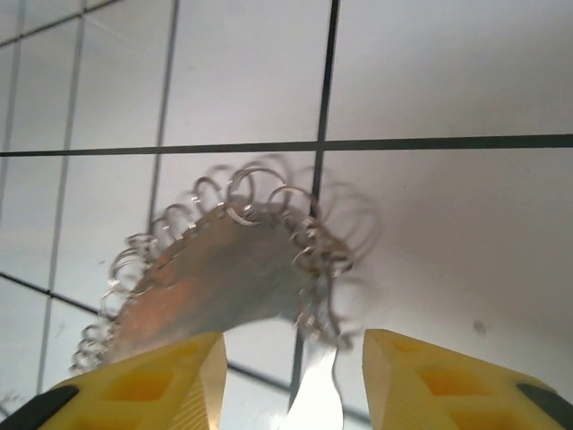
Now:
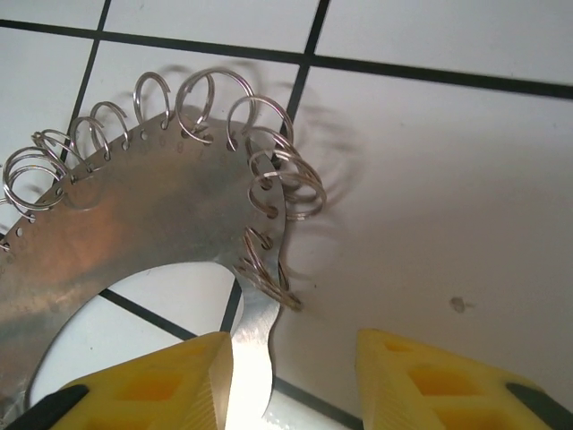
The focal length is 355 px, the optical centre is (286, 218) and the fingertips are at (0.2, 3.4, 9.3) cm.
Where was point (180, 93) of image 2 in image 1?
[228, 187]
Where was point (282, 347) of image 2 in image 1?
[344, 382]
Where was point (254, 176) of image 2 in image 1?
[297, 249]
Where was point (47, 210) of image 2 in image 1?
[143, 294]
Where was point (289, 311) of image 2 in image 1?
[343, 351]
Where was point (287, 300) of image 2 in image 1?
[340, 342]
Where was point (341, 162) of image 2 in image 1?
[362, 224]
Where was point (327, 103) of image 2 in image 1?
[342, 178]
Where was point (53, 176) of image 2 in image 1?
[144, 267]
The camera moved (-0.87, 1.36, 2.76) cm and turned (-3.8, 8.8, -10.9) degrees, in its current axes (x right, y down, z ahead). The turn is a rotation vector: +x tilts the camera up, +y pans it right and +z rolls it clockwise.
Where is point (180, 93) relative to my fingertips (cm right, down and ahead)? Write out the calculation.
In image 1: (228, 187)
Lens distortion: small
Without the rotation = (228, 187) rotated by (3.8, -8.8, 10.9) degrees = (179, 145)
Disparity in y = 145 - 93 = 52 px
Pixels from centre = 145 - 218 = -73 px
Depth = (focal length * move down - pixels from centre * move ahead) / disparity = (355 * 1.36 - (-73) * 2.76) / 52 = (482.8 - (-201.48)) / 52 = 684.28 / 52 = 13.2 cm
Right of the camera = (x - centre x) * depth / focal length = (180 - 286) * 13.2 / 355 = -3.9 cm
Down from the camera = (y - centre y) * depth / focal length = (93 - 218) * 13.2 / 355 = -4.6 cm
Offset = (right, down, depth) - fingertips = (-3.9, -4.6, 13.2) - (0.2, 3.4, 9.3) = (-4.1, -8.0, 3.9) cm
Between the fingers? no
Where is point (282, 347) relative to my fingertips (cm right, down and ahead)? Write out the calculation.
In image 1: (344, 382)
Lens distortion: small
Without the rotation = (344, 382) rotated by (3.8, -8.8, 10.9) degrees = (260, 356)
Disparity in x = 260 - 282 = -22 px
Pixels from centre = 260 - 286 = -26 px
Depth = (focal length * move right - pixels from centre * move ahead) / disparity = (355 * (-0.87) - (-26) * 2.76) / (-22) = (-308.85 - (-71.76)) / (-22) = -237.09 / (-22) = 10.8 cm
Right of the camera = (x - centre x) * depth / focal length = (282 - 286) * 10.8 / 355 = -0.1 cm
Down from the camera = (y - centre y) * depth / focal length = (347 - 218) * 10.8 / 355 = 3.9 cm
Offset = (right, down, depth) - fingertips = (-0.1, 3.9, 10.8) - (0.2, 3.4, 9.3) = (-0.3, 0.5, 1.5) cm
Between the fingers? maybe
